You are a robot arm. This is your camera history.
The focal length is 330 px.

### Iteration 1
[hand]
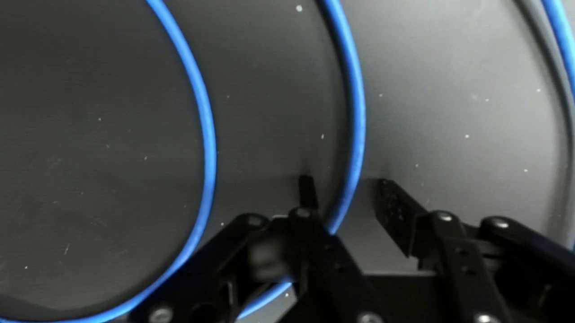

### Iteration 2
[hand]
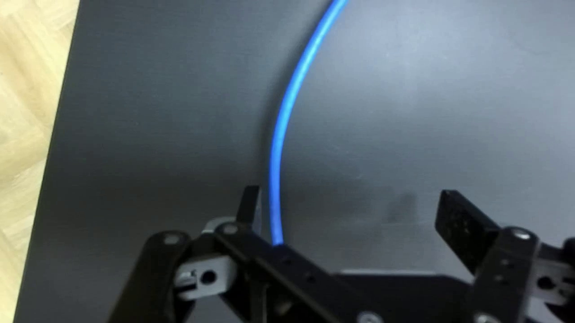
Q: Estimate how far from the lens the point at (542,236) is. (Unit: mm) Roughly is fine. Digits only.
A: 192
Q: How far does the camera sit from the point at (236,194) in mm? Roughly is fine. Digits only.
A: 186
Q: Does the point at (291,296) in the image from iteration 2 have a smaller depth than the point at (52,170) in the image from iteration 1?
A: Yep.
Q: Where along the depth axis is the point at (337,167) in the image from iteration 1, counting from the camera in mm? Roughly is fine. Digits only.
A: 169
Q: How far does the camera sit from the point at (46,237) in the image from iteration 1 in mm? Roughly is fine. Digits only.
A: 189
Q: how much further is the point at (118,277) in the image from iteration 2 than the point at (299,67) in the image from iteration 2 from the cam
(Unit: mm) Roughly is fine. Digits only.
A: 39
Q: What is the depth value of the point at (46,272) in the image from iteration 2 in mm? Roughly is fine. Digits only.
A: 193
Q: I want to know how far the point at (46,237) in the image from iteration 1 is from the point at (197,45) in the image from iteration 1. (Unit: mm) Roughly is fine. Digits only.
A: 141
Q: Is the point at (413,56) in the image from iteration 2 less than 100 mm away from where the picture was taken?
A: Nope.
